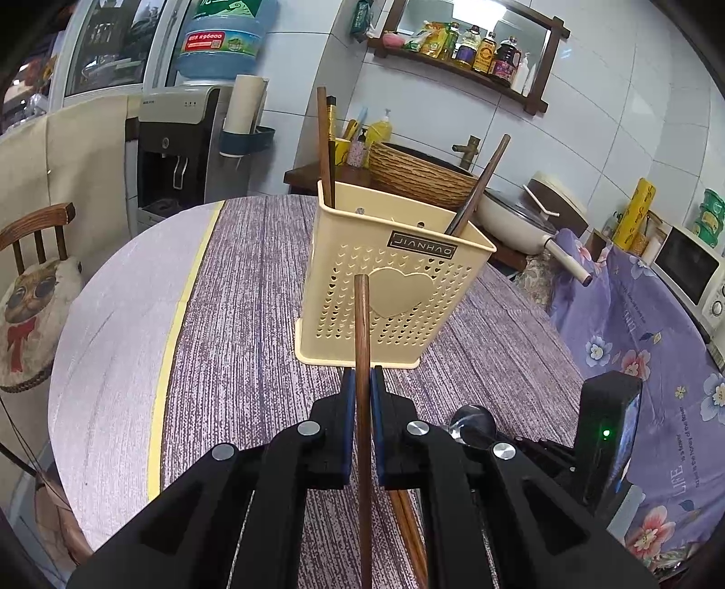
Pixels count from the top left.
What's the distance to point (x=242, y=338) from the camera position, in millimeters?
258 millimeters from the camera.
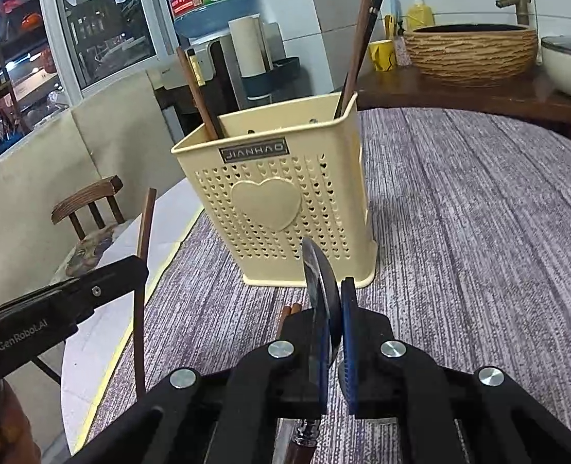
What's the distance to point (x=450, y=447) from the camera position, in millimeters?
42 millimeters from the camera.
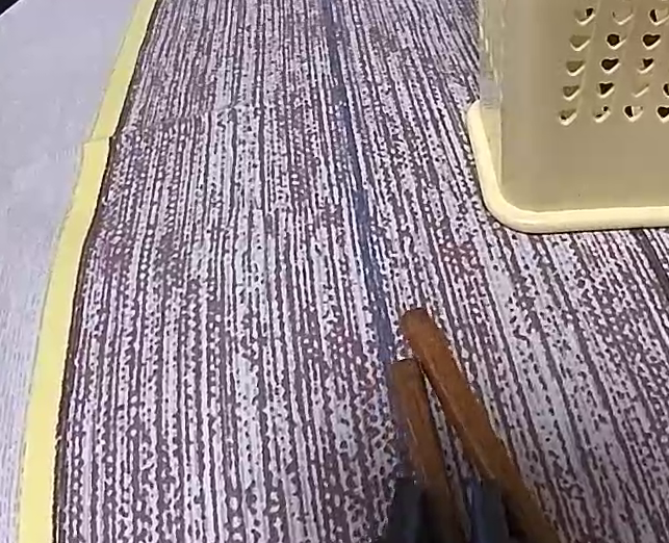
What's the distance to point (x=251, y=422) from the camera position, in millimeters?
144 millimeters from the camera.
